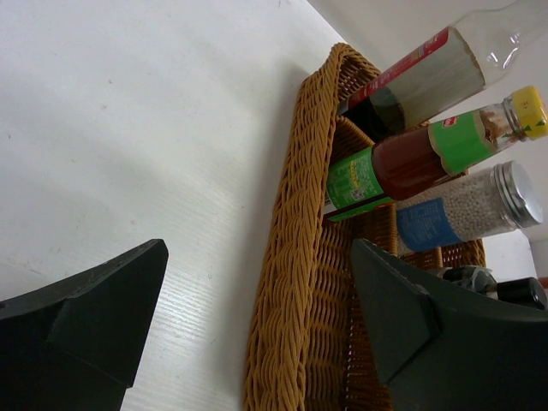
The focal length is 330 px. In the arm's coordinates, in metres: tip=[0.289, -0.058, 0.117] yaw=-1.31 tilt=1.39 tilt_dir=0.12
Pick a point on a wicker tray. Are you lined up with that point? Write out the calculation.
Wicker tray: pixel (294, 367)
Going straight down, the gripper lands at: (162, 289)
Gap right in the picture ≈ 0.059 m
Gap up in the picture ≈ -0.048 m
Picture right, in the arm's axes = (cos(yaw), sin(yaw)) = (cos(-1.31), sin(-1.31)) = (0.258, -0.966)
Picture up, in the arm's axes = (-sin(yaw), cos(yaw)) = (0.966, 0.258)
Move = gap right × picture right + gap up × picture up = 0.059 × (0.258, -0.966) + (-0.048) × (0.966, 0.258) = (-0.031, -0.069) m
Target = tip + move = (0.289, -0.058) + (-0.031, -0.069) = (0.258, -0.127) m
Distance to move = √((-0.031)² + (-0.069)²) = 0.076 m
Lined up (within 0.02 m)? 0.076 ≥ 0.02, so no
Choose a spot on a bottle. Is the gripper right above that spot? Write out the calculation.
Bottle: pixel (471, 55)
Going straight down, the gripper lands at: (162, 289)
Gap right in the picture ≈ 0.159 m
Gap up in the picture ≈ 0.179 m
Picture right, in the arm's axes = (cos(yaw), sin(yaw)) = (cos(-1.31), sin(-1.31)) = (0.258, -0.966)
Picture up, in the arm's axes = (-sin(yaw), cos(yaw)) = (0.966, 0.258)
Move = gap right × picture right + gap up × picture up = 0.159 × (0.258, -0.966) + 0.179 × (0.966, 0.258) = (0.214, -0.107) m
Target = tip + move = (0.289, -0.058) + (0.214, -0.107) = (0.503, -0.165) m
Distance to move = √(0.214² + (-0.107)²) = 0.239 m
Lined up (within 0.02 m)? 0.239 ≥ 0.02, so no
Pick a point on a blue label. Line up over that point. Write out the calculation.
Blue label: pixel (425, 229)
Going straight down, the gripper lands at: (162, 289)
Gap right in the picture ≈ 0.218 m
Gap up in the picture ≈ 0.074 m
Picture right, in the arm's axes = (cos(yaw), sin(yaw)) = (cos(-1.31), sin(-1.31)) = (0.258, -0.966)
Picture up, in the arm's axes = (-sin(yaw), cos(yaw)) = (0.966, 0.258)
Move = gap right × picture right + gap up × picture up = 0.218 × (0.258, -0.966) + 0.074 × (0.966, 0.258) = (0.128, -0.191) m
Target = tip + move = (0.289, -0.058) + (0.128, -0.191) = (0.417, -0.249) m
Distance to move = √(0.128² + (-0.191)²) = 0.230 m
Lined up before the move (within 0.02 m)? 0.230 ≥ 0.02, so no
